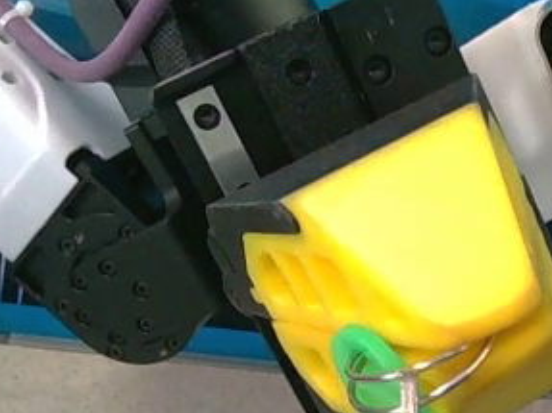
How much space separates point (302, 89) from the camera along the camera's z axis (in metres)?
0.170

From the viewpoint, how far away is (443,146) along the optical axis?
110 mm

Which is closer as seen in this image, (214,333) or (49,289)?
(49,289)

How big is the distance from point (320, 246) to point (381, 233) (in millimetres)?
10

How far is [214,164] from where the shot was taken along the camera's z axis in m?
0.178

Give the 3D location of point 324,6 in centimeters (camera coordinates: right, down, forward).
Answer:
(4.5, -18.2, 69.3)

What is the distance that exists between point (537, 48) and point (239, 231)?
0.282 feet

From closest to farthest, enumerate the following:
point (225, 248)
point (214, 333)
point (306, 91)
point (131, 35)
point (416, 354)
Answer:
point (416, 354)
point (225, 248)
point (306, 91)
point (131, 35)
point (214, 333)

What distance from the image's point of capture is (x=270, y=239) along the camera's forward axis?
0.127m

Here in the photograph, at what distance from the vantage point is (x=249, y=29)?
23.0 centimetres

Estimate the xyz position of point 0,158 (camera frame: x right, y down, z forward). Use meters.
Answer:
(-0.091, -0.016, 0.271)

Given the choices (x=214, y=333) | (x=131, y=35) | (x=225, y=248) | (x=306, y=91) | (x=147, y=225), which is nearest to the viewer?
(x=225, y=248)

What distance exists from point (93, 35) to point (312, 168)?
15.5 centimetres

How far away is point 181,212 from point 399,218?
6.20 inches

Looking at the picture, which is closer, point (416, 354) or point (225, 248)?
point (416, 354)

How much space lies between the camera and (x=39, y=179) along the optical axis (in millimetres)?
266

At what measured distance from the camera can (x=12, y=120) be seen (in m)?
0.269

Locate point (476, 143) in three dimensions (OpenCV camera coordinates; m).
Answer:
(0.030, -0.009, 0.109)

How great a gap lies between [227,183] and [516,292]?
9.6cm

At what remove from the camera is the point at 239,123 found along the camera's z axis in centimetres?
17.7

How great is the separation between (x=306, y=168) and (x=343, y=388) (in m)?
0.038

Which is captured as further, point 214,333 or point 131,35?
point 214,333

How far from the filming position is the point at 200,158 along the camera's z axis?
0.179 meters
